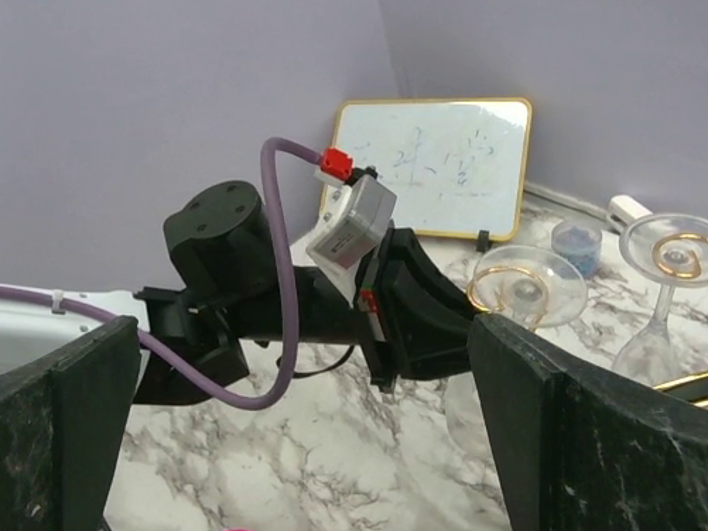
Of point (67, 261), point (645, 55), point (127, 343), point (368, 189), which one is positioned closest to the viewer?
point (127, 343)

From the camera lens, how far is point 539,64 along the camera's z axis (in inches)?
29.33

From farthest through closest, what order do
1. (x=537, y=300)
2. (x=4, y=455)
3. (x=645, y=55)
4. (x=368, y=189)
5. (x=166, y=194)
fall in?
(x=166, y=194), (x=645, y=55), (x=537, y=300), (x=368, y=189), (x=4, y=455)

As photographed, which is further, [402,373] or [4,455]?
[402,373]

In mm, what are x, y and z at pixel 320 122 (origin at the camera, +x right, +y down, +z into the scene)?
(-55, -230, 886)

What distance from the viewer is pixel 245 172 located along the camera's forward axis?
82.6cm

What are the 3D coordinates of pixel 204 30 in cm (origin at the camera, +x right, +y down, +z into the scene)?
(-19.2, -30.1, 69.7)

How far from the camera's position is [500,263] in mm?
374

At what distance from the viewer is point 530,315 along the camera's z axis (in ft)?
1.151

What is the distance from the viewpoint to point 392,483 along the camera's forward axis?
22.75 inches

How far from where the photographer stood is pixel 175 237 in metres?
0.347

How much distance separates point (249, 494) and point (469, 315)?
1.186 ft

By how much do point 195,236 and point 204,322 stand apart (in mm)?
71

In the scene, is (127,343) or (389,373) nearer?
(127,343)

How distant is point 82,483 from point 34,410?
27 millimetres

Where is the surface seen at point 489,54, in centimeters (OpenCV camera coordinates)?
(19.2, -30.0, 79.1)

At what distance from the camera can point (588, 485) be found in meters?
0.086

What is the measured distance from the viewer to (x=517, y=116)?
79.3 cm

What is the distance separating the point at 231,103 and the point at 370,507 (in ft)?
1.785

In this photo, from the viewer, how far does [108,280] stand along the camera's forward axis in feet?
2.431

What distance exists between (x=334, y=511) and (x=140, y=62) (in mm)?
559

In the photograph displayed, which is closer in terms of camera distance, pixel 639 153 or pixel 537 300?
pixel 537 300

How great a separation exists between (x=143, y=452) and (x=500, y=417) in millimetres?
642
